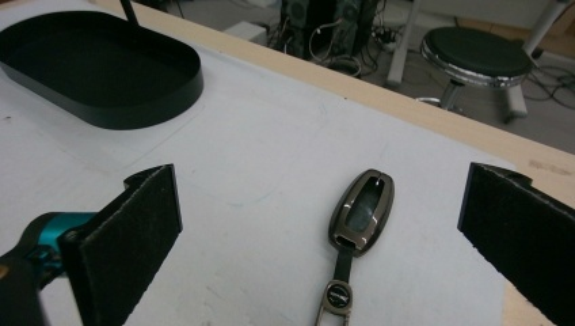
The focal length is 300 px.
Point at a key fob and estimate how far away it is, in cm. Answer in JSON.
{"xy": [360, 215], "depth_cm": 23.5}
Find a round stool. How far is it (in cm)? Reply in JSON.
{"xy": [484, 61], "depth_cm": 84.4}
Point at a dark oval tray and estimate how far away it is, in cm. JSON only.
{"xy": [117, 72], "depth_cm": 38.3}
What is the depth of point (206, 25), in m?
1.97
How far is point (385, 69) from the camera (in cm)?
166.9
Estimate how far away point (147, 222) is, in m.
0.07
